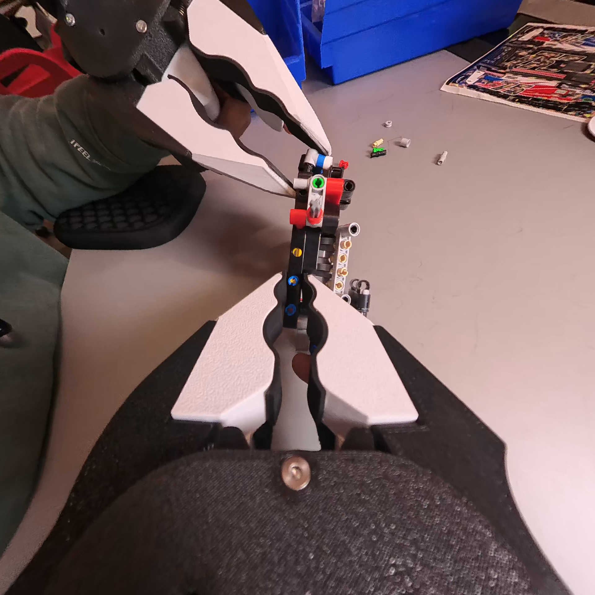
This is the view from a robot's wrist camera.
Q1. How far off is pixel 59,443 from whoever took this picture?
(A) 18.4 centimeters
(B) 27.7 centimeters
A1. A

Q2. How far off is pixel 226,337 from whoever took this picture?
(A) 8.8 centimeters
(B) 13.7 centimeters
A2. A

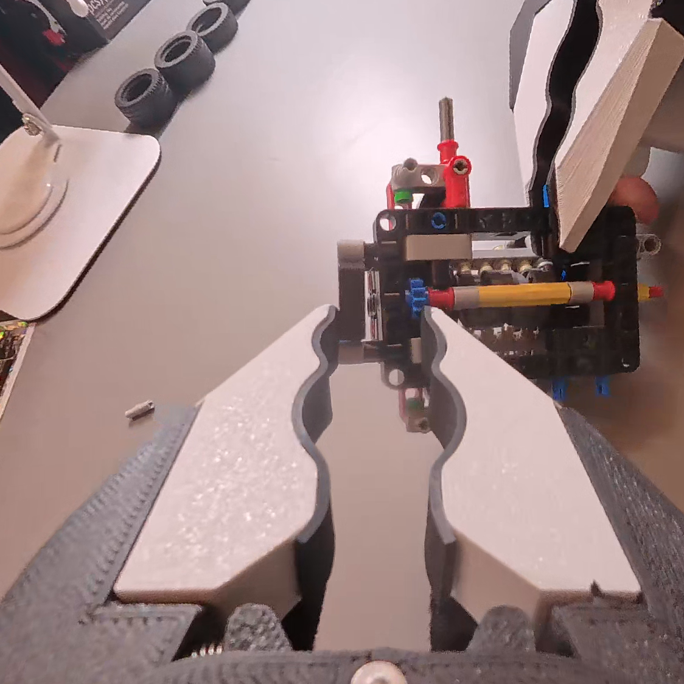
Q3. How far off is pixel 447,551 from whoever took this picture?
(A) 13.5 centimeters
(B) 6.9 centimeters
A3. B

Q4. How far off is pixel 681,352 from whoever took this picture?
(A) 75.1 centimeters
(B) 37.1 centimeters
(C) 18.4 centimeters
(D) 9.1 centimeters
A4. C

